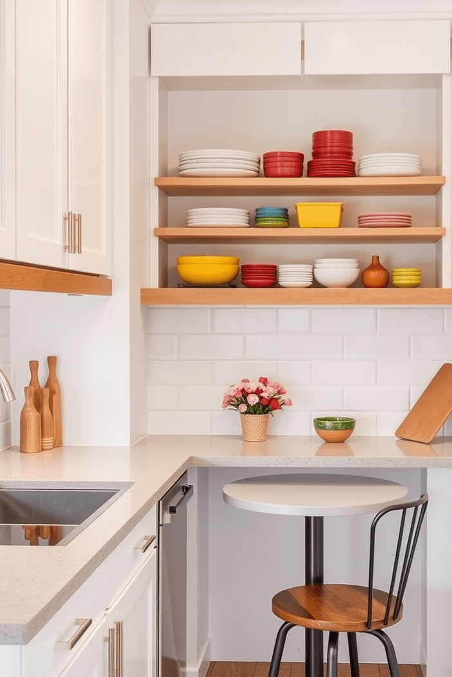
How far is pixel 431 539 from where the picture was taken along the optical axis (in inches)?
132

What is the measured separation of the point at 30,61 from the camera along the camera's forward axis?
7.37ft

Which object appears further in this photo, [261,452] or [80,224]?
[261,452]

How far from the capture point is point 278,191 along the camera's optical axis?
3640 millimetres

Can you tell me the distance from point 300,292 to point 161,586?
128 cm

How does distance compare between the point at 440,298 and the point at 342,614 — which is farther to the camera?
the point at 440,298

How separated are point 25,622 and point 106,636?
60cm

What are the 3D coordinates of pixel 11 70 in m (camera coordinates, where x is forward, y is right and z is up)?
(2.10, -0.49, 0.61)

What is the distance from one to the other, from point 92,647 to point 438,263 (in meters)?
2.27

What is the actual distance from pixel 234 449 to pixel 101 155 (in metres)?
1.14

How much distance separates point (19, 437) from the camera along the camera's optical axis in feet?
10.7

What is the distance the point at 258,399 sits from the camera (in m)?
3.48

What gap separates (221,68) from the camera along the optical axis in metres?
3.48

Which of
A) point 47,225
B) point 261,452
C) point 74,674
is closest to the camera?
point 74,674

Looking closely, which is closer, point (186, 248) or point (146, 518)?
point (146, 518)

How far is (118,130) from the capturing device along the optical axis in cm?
317

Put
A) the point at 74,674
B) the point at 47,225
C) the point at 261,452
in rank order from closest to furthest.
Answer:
the point at 74,674, the point at 47,225, the point at 261,452

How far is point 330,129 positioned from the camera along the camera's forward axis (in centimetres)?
373

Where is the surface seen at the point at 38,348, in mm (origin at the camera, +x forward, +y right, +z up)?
(3313, -668, -36)

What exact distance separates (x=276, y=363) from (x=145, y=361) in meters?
0.53

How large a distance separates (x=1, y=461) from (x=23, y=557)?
3.76 feet

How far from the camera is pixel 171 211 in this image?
384cm

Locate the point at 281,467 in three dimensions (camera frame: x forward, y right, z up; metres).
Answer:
(3.48, 0.21, -0.49)
